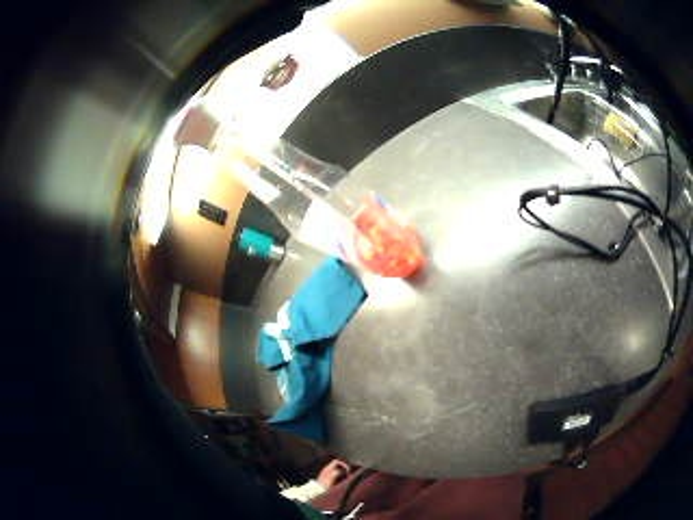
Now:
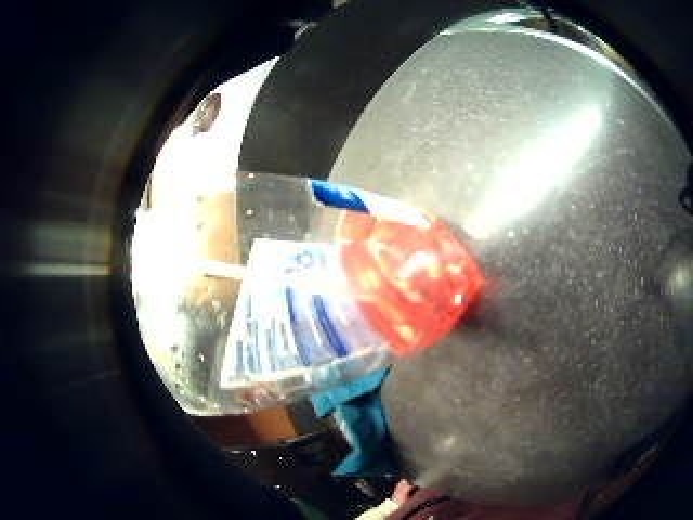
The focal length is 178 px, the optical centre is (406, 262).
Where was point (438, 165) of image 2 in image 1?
[420, 201]
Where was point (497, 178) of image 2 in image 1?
[445, 213]
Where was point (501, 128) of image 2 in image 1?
[458, 189]
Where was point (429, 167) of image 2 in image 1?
[415, 200]
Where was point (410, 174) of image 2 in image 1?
[403, 200]
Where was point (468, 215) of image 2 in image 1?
[426, 228]
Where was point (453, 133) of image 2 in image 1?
[435, 184]
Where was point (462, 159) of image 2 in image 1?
[433, 200]
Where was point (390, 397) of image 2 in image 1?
[343, 343]
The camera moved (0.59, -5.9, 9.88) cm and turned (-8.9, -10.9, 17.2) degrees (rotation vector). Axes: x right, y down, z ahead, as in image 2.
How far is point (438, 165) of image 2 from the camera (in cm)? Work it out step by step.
In image 1: (420, 201)
Lens distortion: too large to triangulate
Depth by eye ≈ 12.8 cm
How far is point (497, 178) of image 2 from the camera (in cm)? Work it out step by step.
In image 1: (445, 213)
Lens distortion: too large to triangulate
Depth by eye ≈ 9.6 cm
